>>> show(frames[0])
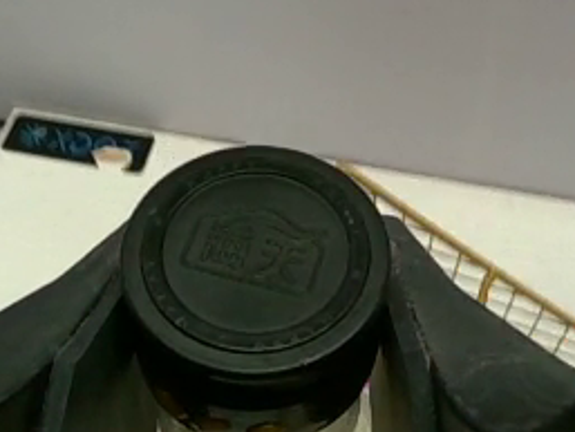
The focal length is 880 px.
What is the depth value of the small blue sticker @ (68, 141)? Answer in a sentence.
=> The z-distance from the camera to the small blue sticker @ (68, 141) is 64.5 cm.
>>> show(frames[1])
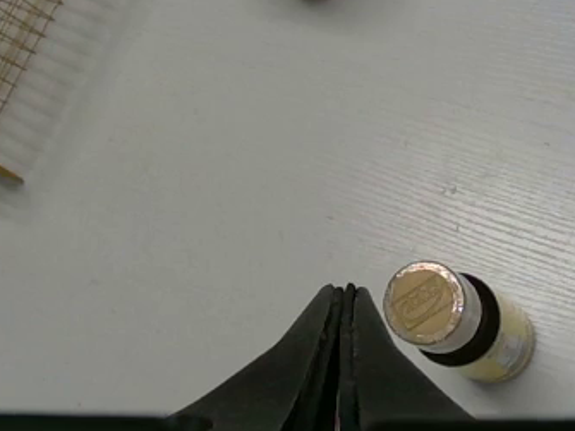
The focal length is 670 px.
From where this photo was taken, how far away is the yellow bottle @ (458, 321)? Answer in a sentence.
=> Looking through the camera, the yellow bottle @ (458, 321) is about 20.8 cm away.
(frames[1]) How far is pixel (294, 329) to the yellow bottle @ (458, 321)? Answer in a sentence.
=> The estimated distance from the yellow bottle @ (458, 321) to pixel (294, 329) is 10.6 cm.
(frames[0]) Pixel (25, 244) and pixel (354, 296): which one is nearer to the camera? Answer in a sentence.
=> Pixel (25, 244) and pixel (354, 296) differ in depth, and the closer of them is pixel (354, 296).
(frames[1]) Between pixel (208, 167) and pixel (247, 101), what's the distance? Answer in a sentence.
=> The direct distance between pixel (208, 167) and pixel (247, 101) works out to 5.0 cm.
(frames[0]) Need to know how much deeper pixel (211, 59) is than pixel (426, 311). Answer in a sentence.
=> Behind pixel (426, 311), at a greater camera distance, sits pixel (211, 59), by 46.4 cm.
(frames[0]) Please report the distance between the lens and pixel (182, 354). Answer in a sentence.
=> Along the camera's viewing axis, pixel (182, 354) is 10.2 cm out.
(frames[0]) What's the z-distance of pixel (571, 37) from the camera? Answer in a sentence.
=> As far as I can tell, pixel (571, 37) is 47.5 cm from the camera.
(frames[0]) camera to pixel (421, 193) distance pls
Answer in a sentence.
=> From the lens, pixel (421, 193) is about 61.0 cm away.
